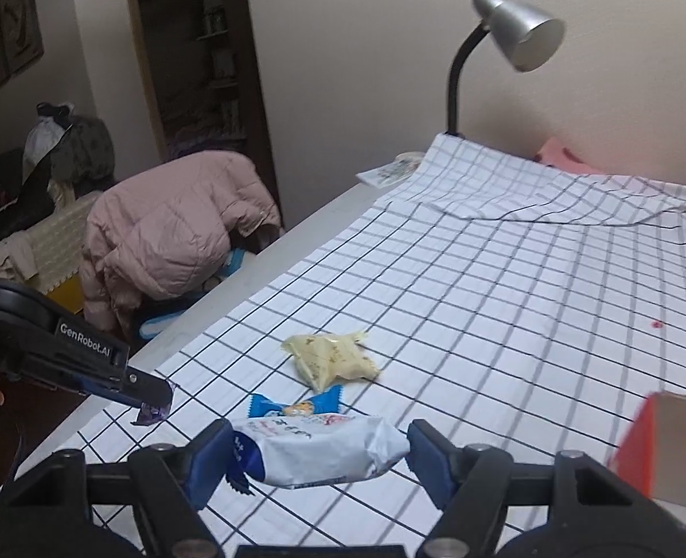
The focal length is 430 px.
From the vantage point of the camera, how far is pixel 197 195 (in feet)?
3.517

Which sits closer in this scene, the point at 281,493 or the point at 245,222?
the point at 281,493

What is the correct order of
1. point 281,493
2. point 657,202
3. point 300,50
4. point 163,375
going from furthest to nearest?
point 300,50 > point 657,202 > point 163,375 > point 281,493

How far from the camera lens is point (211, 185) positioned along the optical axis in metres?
1.108

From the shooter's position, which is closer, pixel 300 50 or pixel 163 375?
pixel 163 375

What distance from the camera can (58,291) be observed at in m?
1.547

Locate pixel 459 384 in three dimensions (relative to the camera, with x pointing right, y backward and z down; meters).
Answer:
(0.113, -0.394, 0.100)

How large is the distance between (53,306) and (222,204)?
3.288 ft

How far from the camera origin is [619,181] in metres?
0.758

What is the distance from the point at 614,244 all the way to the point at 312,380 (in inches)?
21.70

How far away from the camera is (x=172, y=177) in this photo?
42.48 inches

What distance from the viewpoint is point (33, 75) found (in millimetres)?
1745

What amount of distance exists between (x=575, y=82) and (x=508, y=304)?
698mm

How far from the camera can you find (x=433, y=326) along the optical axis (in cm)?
47.1

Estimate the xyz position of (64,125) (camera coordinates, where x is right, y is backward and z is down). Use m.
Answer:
(-1.297, -1.621, -0.774)

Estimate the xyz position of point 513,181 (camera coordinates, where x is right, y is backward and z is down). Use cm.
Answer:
(35.0, -81.5, -20.7)

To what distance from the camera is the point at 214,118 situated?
3.374 metres

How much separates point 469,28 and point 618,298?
2.463 ft

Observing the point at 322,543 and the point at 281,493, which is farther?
the point at 281,493

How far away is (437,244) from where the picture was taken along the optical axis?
63.2 centimetres

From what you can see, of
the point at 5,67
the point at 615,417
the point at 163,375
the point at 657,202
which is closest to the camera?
the point at 615,417

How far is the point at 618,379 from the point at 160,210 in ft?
3.407

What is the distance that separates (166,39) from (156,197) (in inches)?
98.58
